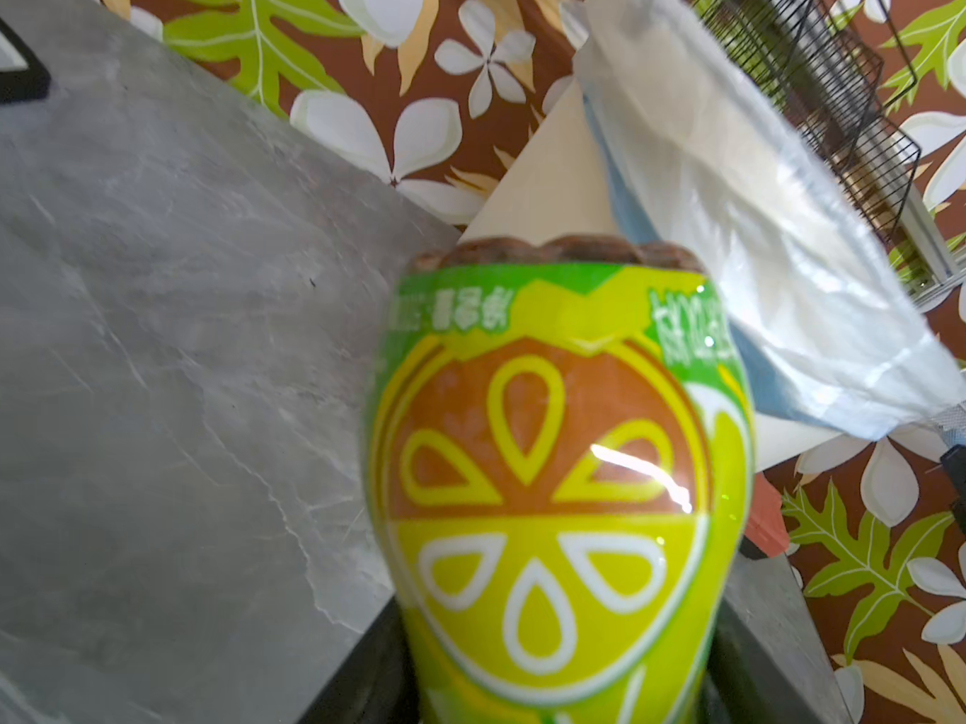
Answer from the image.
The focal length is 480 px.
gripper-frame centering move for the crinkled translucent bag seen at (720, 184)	right by 5.3 centimetres, up by 6.0 centimetres
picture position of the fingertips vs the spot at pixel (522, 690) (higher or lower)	higher
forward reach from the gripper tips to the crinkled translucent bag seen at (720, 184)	9.3 centimetres
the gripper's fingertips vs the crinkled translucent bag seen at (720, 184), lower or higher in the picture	lower
